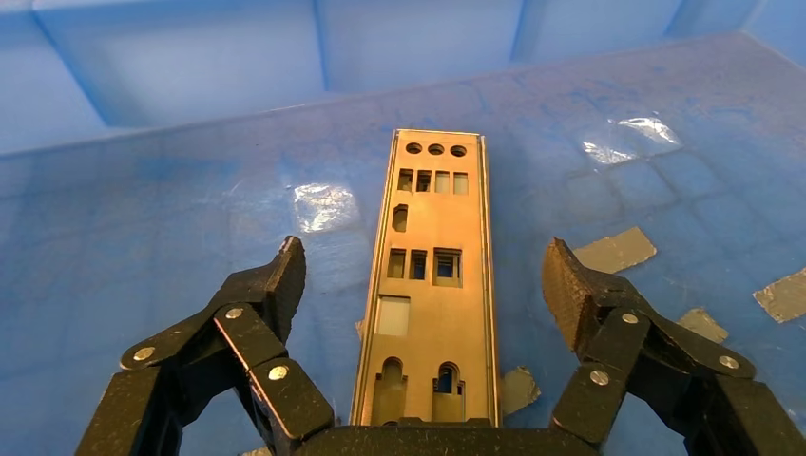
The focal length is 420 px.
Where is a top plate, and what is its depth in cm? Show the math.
Location: (433, 314)
Edges: (371, 277), (491, 278)
Apparent size = √((491 - 371)² + (278 - 277)²) = 120 px
Real size ≈ 4.8 cm
Depth = focal length × real size / apparent size = 420 × 4.8 / 120 = 16.8 cm
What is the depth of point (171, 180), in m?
0.215
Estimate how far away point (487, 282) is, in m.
0.162
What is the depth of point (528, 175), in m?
0.218
